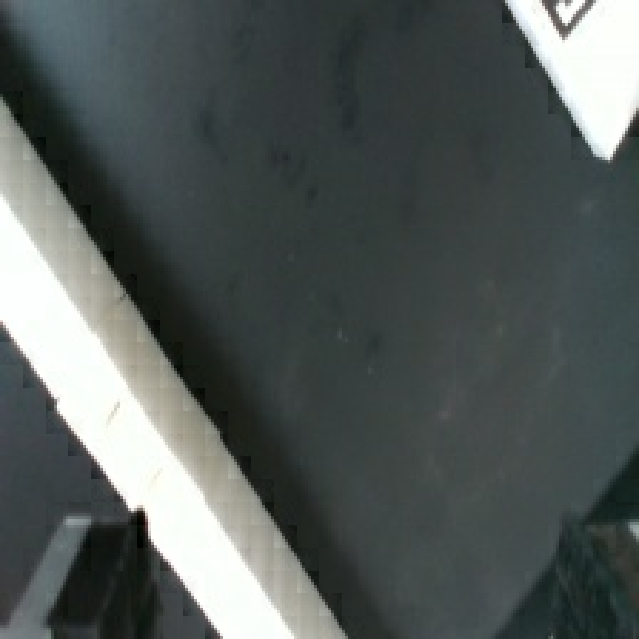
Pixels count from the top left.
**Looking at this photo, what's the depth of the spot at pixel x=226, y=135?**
Roughly 175 millimeters.

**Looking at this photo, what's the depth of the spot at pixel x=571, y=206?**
Roughly 182 millimeters.

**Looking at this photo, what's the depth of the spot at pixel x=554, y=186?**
Roughly 181 millimeters.

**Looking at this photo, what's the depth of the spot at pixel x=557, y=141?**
Roughly 178 millimeters.

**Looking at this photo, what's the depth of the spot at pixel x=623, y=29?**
Roughly 164 millimeters.

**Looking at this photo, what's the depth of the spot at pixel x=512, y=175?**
Roughly 180 millimeters.

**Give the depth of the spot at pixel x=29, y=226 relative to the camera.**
Around 160 millimeters.

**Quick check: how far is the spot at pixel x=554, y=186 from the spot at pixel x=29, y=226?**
I'd say 198 millimeters.

